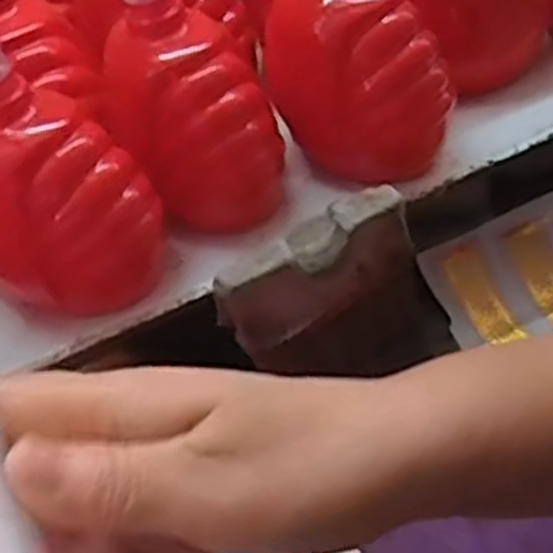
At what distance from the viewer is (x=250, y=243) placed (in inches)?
22.42

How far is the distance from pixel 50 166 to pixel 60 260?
0.06 metres

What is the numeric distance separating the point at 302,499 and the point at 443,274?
16.02 inches

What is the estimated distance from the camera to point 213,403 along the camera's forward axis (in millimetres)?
258

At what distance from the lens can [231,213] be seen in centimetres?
56.6

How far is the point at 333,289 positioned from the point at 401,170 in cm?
9.7

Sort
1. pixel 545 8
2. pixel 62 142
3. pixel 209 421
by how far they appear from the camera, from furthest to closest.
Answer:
1. pixel 545 8
2. pixel 62 142
3. pixel 209 421

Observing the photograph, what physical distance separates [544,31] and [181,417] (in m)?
0.49

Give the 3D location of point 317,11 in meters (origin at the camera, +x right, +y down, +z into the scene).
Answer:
(0.025, -0.159, 0.527)

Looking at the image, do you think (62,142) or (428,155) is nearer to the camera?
(62,142)

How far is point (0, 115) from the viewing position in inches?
18.82

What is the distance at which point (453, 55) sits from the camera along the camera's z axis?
0.61m

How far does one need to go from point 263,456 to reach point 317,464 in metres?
0.02

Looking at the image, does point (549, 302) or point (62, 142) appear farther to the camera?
point (549, 302)

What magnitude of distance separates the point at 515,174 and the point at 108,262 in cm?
32.3

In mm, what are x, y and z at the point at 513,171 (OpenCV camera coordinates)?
(182, -81, 664)

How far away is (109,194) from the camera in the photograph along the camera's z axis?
501 millimetres

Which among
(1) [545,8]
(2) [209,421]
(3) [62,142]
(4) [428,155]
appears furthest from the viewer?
(1) [545,8]

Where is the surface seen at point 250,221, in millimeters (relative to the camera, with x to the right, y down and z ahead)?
(-16, -36, 576)

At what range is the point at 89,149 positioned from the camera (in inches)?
19.37

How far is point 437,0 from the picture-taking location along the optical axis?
1.923 ft

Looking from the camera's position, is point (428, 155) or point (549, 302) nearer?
point (428, 155)

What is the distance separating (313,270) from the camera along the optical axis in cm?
52.5
